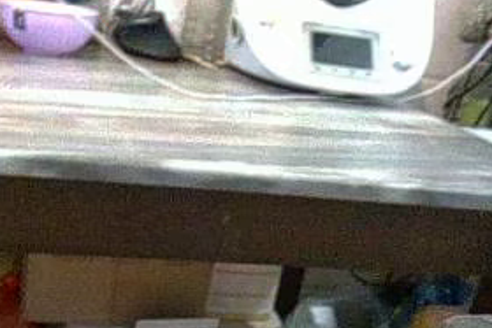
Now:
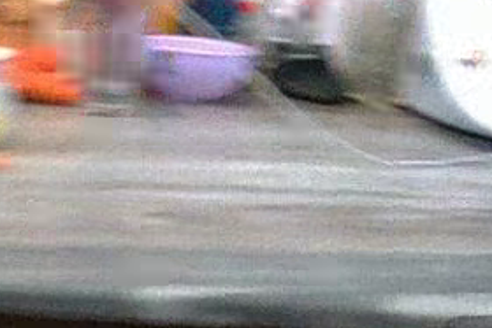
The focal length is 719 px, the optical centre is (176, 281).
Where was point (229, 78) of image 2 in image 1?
[73, 34]
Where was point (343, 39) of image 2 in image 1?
[175, 8]
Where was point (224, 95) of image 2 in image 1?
[71, 50]
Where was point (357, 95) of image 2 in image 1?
[189, 55]
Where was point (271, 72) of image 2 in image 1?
[111, 32]
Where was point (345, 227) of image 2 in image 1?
[150, 127]
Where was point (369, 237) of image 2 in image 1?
[167, 133]
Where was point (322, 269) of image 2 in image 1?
[126, 146]
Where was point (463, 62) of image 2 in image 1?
[262, 23]
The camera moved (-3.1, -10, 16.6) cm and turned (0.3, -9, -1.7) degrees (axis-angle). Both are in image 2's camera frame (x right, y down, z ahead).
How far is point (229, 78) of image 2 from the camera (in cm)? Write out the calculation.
Match in image 1: (73, 34)
Lens distortion: small
With the camera's turn undone = (73, 34) rotated by (-0.3, 9, 1.7) degrees = (194, 39)
Parallax in y = 39 - 78 = -39 px
Pixels from centre = 39 - 281 = -242 px
Depth = (focal length * move down - pixels from centre * move ahead) / parallax = (719 * (-10) - (-242) * 16.6) / (-39) = (-7190 - (-4017.2)) / (-39) = -3172.8 / (-39) = 81.4 cm
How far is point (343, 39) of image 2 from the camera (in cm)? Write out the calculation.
Match in image 1: (175, 8)
Lens distortion: small
With the camera's turn undone = (175, 8) rotated by (-0.3, 9, 1.7) degrees = (297, 11)
Parallax in x = 297 - 343 = -46 px
Pixels from centre = 297 - 176 = 121 px
Depth = (focal length * move right - pixels from centre * move ahead) / parallax = (719 * (-3.1) - 121 * 16.6) / (-46) = (-2228.9 - 2008.6) / (-46) = -4237.5 / (-46) = 92.1 cm
